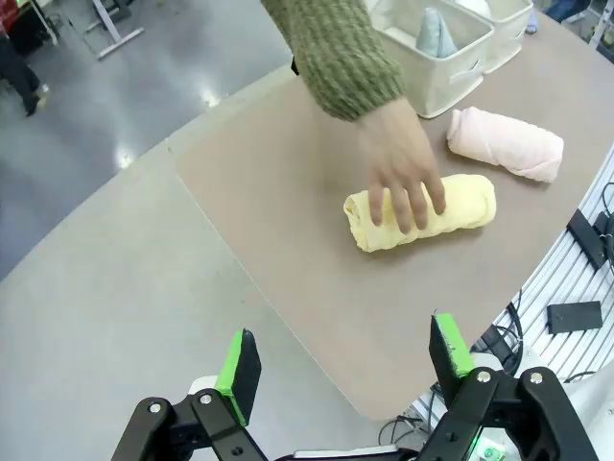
Q1. How far back from the lens is point x=291, y=189?
A1. 0.58 m

Q2. What depth does the camera see point x=114, y=20 at?
A2. 2.78 m

Q3. I want to know how far point x=106, y=383 is from point x=347, y=349.
A3. 1.39 m

